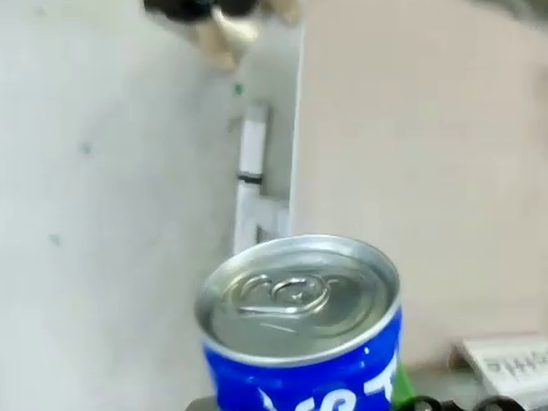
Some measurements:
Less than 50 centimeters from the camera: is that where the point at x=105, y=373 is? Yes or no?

No.

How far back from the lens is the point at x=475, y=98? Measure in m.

Around 0.336 meters.

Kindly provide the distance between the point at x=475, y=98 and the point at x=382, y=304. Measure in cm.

Around 29.0 centimeters.

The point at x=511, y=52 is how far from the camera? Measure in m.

Around 0.339 meters.

